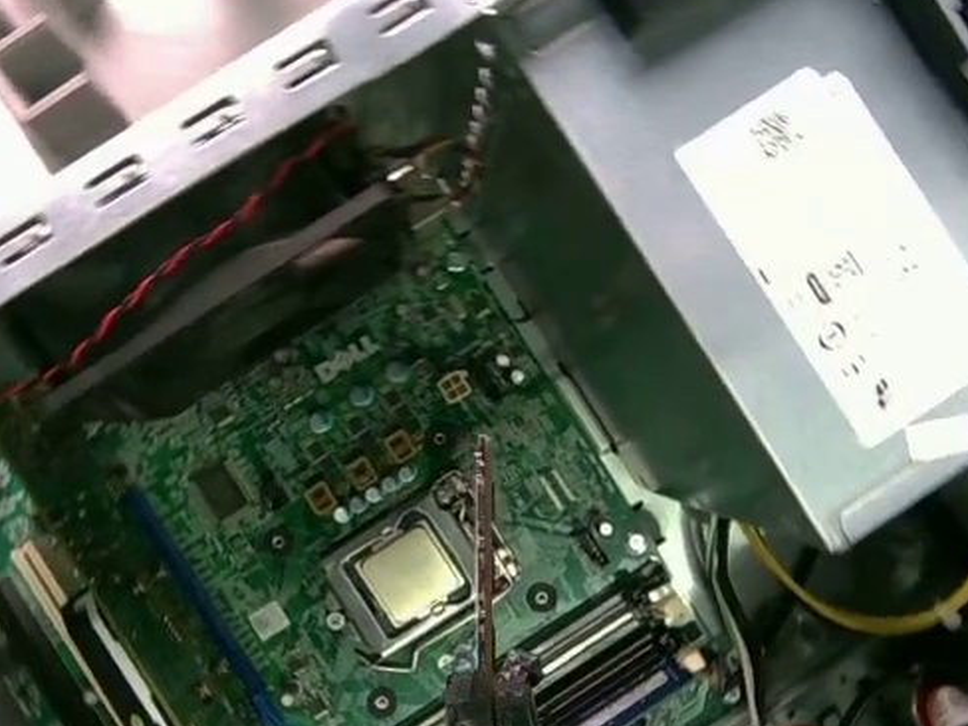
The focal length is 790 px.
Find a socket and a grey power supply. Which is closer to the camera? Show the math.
Socket: pixel (401, 576), depth: about 30.4 cm
Grey power supply: pixel (758, 248), depth: about 17.3 cm
Depths: 17.3 < 30.4
Closer to the camera: grey power supply
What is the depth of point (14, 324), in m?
0.168
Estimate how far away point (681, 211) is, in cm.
17.3
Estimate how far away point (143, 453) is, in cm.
30.8
